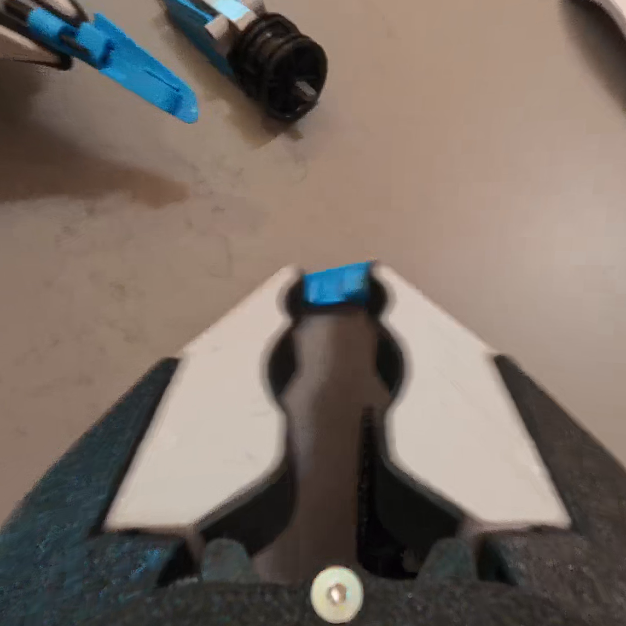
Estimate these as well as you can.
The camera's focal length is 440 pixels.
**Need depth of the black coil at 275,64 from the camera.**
15.3cm

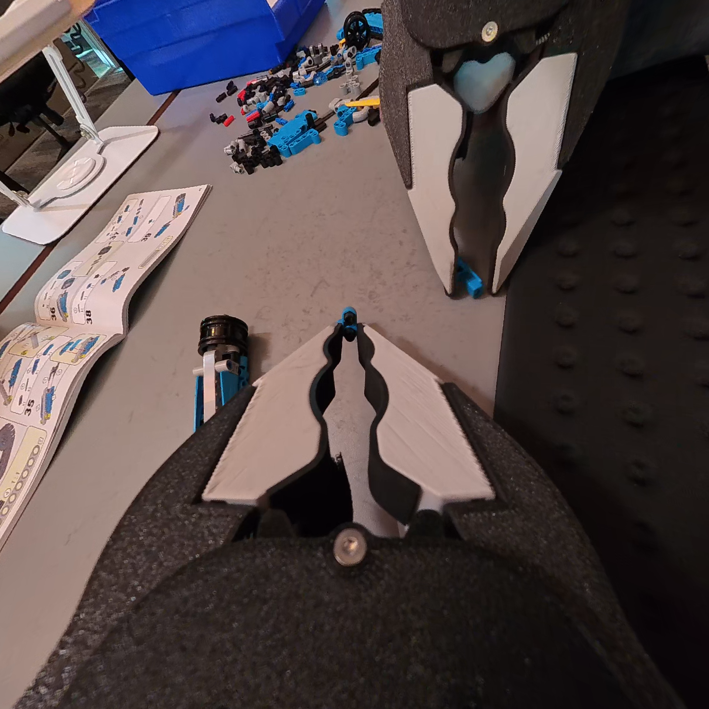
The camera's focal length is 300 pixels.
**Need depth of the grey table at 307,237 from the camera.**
24.8cm

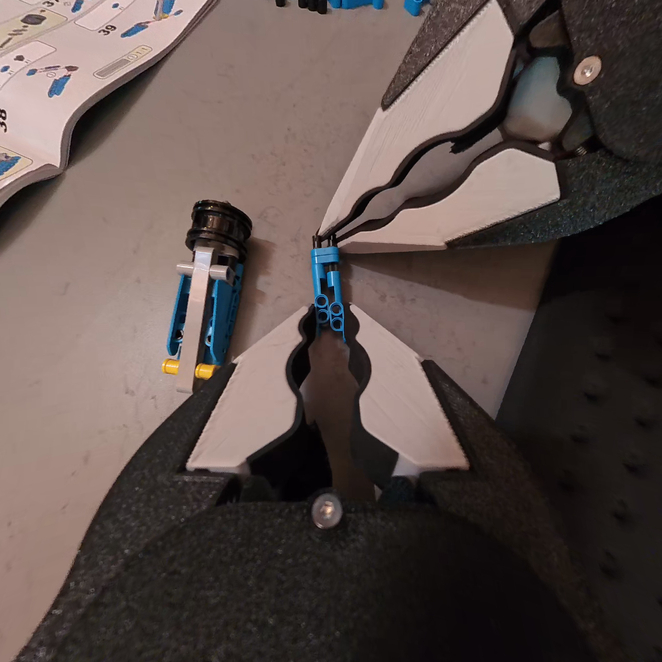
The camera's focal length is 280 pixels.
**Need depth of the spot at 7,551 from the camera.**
12.4cm

